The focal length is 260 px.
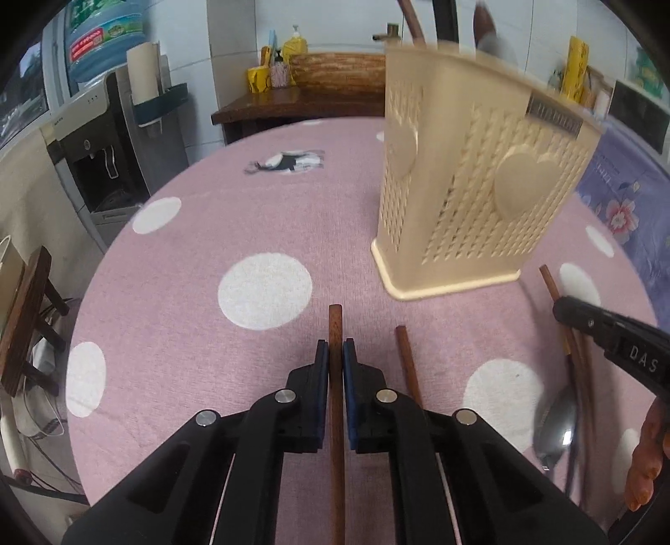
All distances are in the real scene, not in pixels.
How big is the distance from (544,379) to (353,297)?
0.16 m

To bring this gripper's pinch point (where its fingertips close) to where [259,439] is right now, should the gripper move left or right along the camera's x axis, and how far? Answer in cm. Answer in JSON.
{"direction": "left", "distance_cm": 2.1}

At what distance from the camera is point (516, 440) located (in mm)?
108

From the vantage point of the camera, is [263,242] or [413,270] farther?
[263,242]

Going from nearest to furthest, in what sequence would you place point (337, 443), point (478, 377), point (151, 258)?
point (337, 443) < point (478, 377) < point (151, 258)

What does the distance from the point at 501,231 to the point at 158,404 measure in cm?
24.7

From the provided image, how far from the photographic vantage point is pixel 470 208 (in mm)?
119

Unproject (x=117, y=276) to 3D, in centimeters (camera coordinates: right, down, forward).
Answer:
(-21.8, -0.5, 18.8)

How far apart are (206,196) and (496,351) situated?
1.059 feet

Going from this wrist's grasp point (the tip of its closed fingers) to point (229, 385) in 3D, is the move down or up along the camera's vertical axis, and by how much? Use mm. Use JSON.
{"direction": "down", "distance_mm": 28}

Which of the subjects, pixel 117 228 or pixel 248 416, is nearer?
pixel 248 416

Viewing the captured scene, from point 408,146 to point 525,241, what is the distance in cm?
11.7

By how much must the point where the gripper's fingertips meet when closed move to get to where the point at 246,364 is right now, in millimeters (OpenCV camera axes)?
(-55, 17, 16)

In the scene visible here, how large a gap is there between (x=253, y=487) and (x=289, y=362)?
0.348 feet

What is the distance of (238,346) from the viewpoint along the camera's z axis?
0.15m

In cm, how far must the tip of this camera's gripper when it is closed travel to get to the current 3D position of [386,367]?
3.9

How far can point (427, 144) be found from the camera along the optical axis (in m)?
0.09

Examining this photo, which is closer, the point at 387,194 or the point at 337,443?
the point at 337,443

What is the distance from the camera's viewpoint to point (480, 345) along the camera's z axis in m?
0.15

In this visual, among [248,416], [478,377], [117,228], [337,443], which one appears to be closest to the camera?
[248,416]

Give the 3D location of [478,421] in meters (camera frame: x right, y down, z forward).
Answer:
(0.044, 0.043, 0.061)

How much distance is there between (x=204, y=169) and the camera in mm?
311

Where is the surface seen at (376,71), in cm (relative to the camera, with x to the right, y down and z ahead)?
(10.7, -55.3, 50.7)

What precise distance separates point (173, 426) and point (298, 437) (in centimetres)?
11.1

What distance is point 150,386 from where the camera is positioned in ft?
0.43

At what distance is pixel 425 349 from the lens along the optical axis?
0.503 ft

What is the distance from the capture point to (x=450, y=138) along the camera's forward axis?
3.34 inches
